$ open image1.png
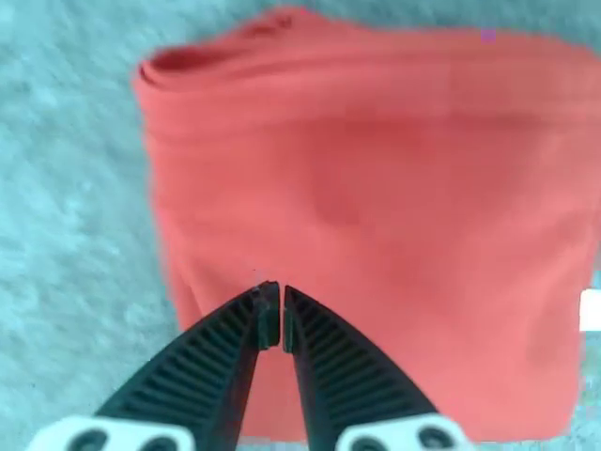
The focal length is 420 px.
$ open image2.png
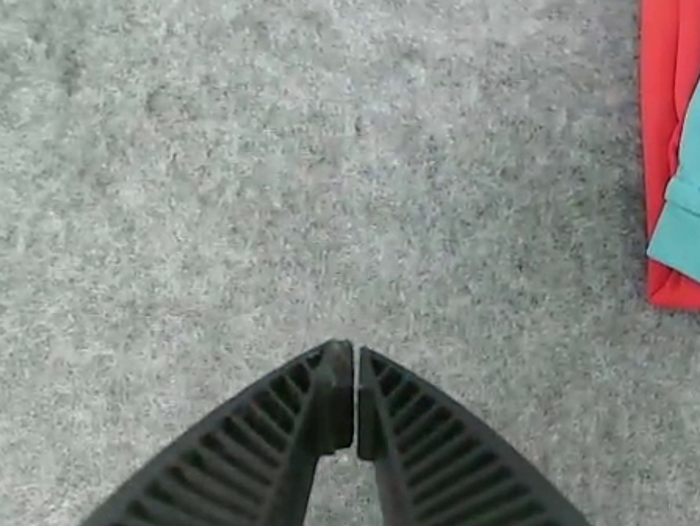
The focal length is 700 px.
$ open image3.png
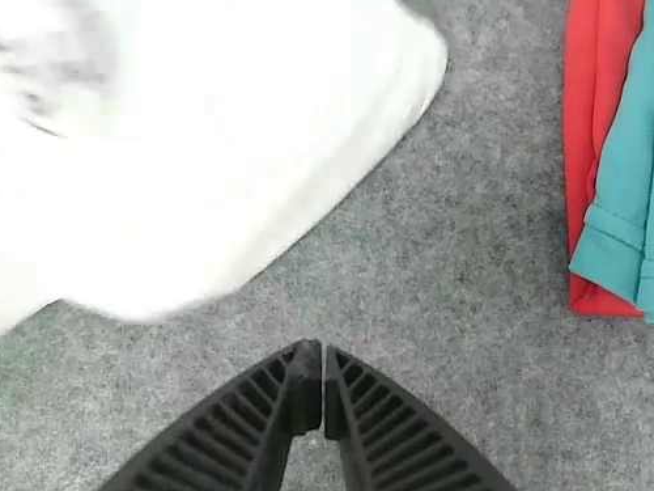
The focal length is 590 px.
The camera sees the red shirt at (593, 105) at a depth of 231 mm.
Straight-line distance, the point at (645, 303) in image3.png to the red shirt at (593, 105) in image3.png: 83 mm.
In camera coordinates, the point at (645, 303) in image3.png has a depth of 197 mm.
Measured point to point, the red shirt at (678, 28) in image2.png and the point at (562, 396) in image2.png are 130 mm apart.
